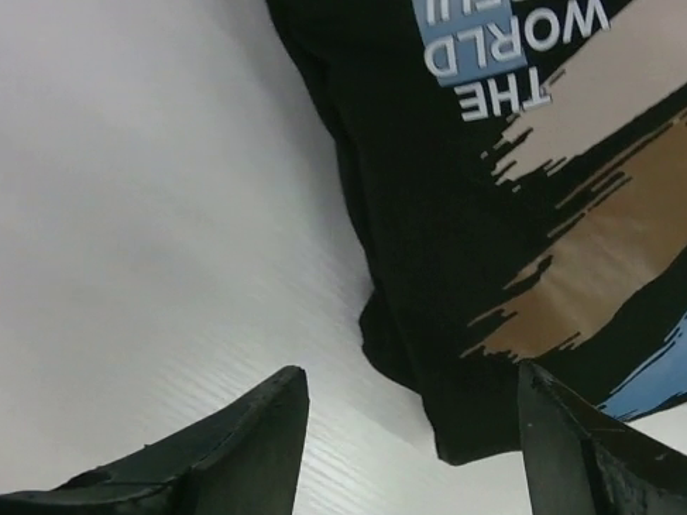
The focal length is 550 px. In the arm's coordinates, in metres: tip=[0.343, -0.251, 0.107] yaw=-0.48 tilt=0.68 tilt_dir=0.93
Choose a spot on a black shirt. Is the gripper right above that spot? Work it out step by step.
Black shirt: at (583, 181)
Where the gripper would land: (392, 327)
Gap right in the picture ~ 0.066 m
Gap up in the picture ~ 0.053 m
Picture right, in the arm's axes = (cos(yaw), sin(yaw)) = (cos(-0.48), sin(-0.48)) = (0.887, -0.462)
Picture up, in the arm's axes = (-sin(yaw), cos(yaw)) = (0.462, 0.887)
Move = gap right * picture right + gap up * picture up = 0.066 * (0.887, -0.462) + 0.053 * (0.462, 0.887) = (0.083, 0.017) m
Target = tip + move = (0.343, -0.251) + (0.083, 0.017) = (0.426, -0.234) m
Distance to move = sqrt(0.083**2 + 0.017**2) = 0.085 m
Lined up (within 0.02 m)? 0.085 >= 0.02, so no
